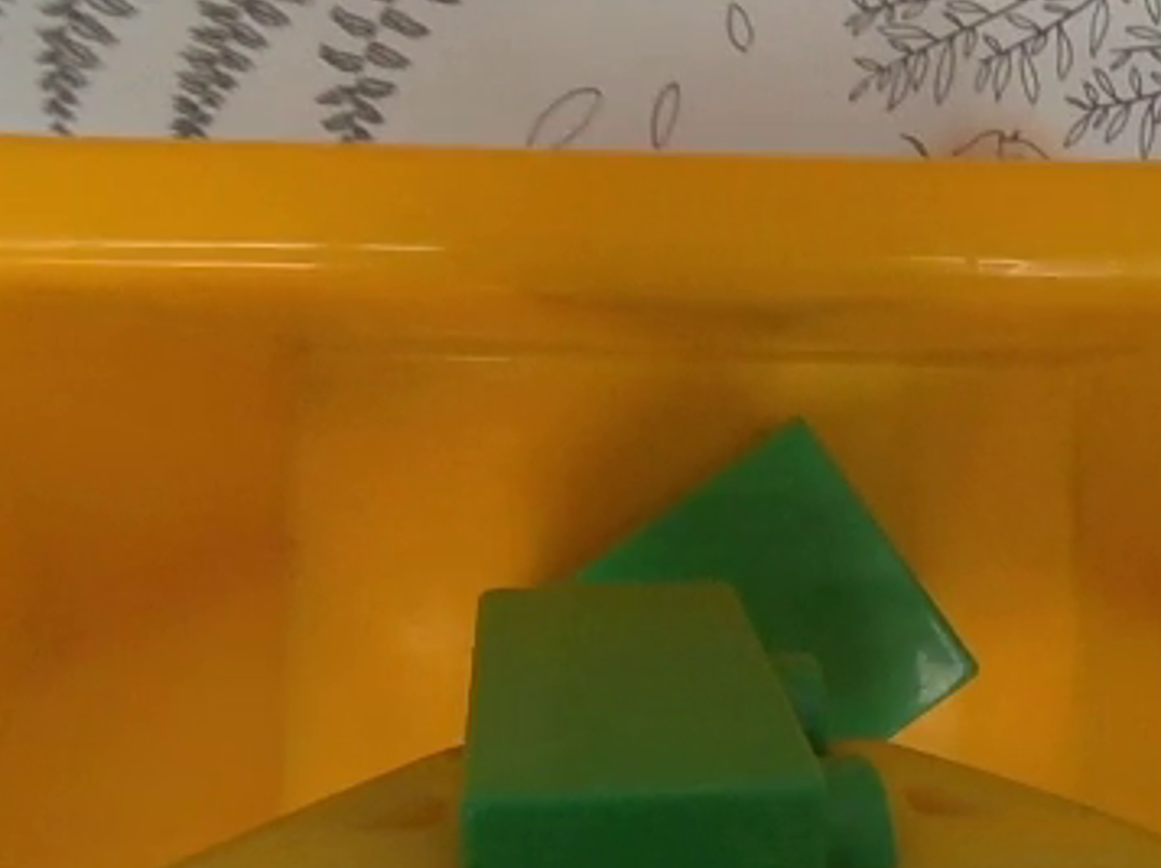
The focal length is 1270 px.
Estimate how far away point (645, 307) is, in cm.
9.4
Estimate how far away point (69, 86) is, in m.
0.170
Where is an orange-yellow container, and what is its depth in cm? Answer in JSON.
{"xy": [203, 430], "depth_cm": 12.9}
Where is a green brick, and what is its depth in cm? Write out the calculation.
Position in the image: (645, 814)
Edge pixels: (463, 845), (827, 845)
Size in pixels = 827 − 463 = 364 px
Physical size ≈ 2.0 cm
Distance = focal length × physical size ÷ size in pixels = 1270 × 2.0 ÷ 364 = 7.0 cm
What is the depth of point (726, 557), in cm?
13.8
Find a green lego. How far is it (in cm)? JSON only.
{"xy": [782, 528], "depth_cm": 13.7}
